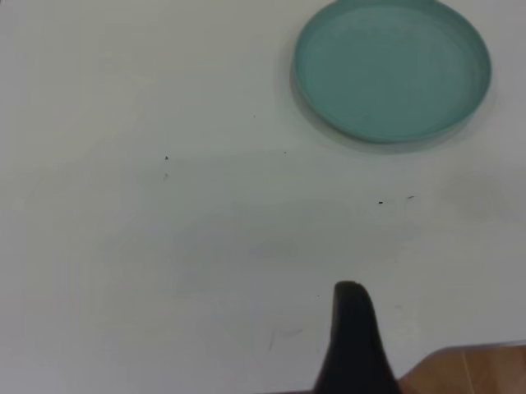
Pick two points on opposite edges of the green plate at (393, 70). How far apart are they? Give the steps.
Physical span ≈ 19.7 cm
Edge pixels: (293, 72), (491, 72)
Span in the image = 491 - 293 = 198 px
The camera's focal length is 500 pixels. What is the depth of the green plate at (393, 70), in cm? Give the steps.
Depth = focal length × physical span / span in the image = 500 × 19.7 / 198 = 49.7 cm
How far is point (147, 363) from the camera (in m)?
0.41
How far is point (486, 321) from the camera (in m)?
0.42
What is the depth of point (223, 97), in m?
0.53
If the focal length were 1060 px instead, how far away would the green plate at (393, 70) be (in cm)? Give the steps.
Depth = focal length × physical span / span in the image = 1060 × 19.7 / 198 = 105.5 cm
